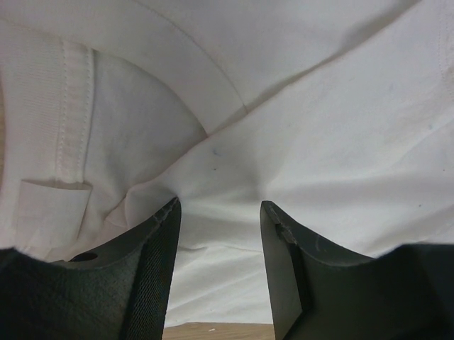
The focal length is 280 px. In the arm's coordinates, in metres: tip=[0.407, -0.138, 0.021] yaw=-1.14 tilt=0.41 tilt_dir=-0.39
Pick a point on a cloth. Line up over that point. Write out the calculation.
Cloth: at (311, 106)
Going straight down, the gripper lands at: (218, 198)
Gap right in the image ≈ 0.049 m
Gap up in the image ≈ 0.047 m
Image right, in the arm's axes = (cos(yaw), sin(yaw)) = (cos(-1.14), sin(-1.14)) = (0.418, -0.909)
Image up, in the arm's axes = (-sin(yaw), cos(yaw)) = (0.909, 0.418)
Move = gap right × image right + gap up × image up = 0.049 × (0.418, -0.909) + 0.047 × (0.909, 0.418) = (0.063, -0.025) m
New position = tip + move = (0.407, -0.138) + (0.063, -0.025) = (0.470, -0.163) m
Length of the move = √(0.063² + (-0.025)²) = 0.068 m
Already lined up (within 0.02 m)? 0.068 ≥ 0.02, so no
